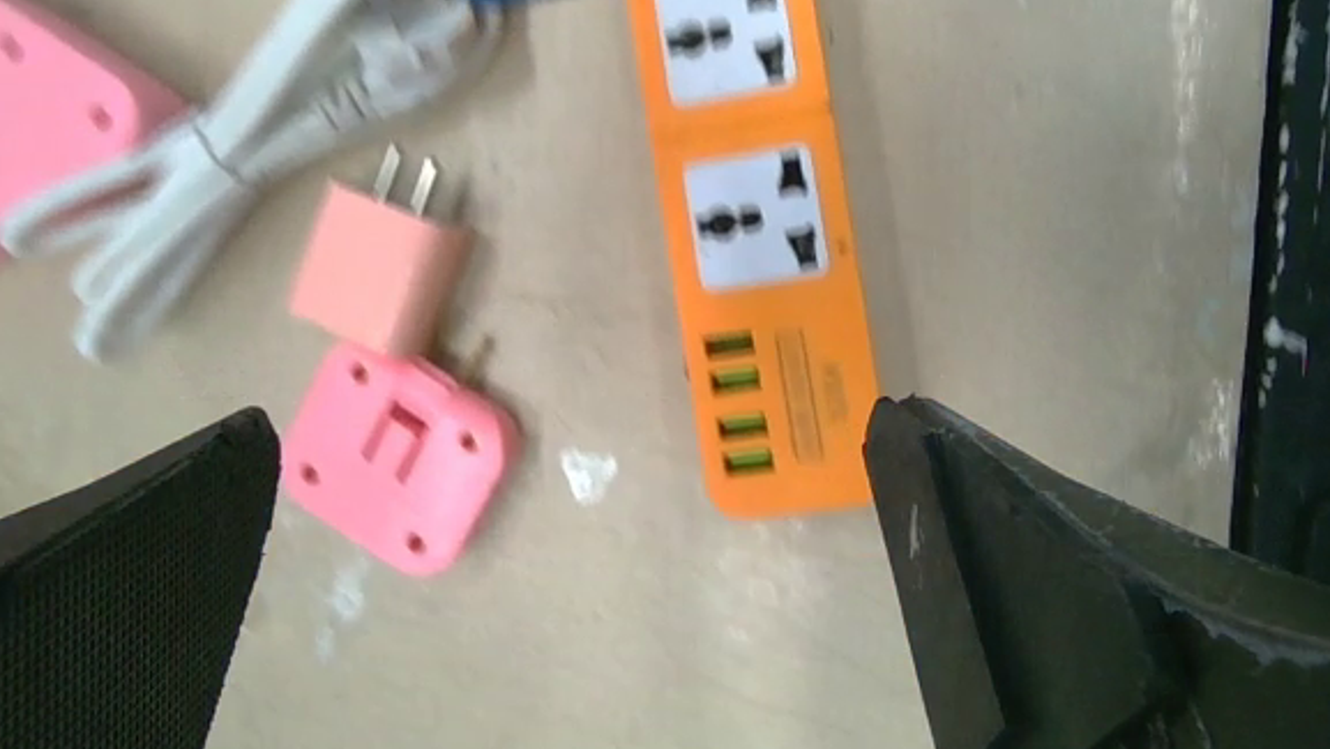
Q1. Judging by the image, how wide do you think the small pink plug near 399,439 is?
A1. ~6.5 centimetres

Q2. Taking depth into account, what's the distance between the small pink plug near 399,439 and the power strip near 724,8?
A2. ~15.6 centimetres

